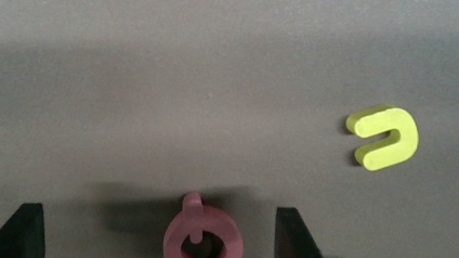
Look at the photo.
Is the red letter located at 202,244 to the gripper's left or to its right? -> right
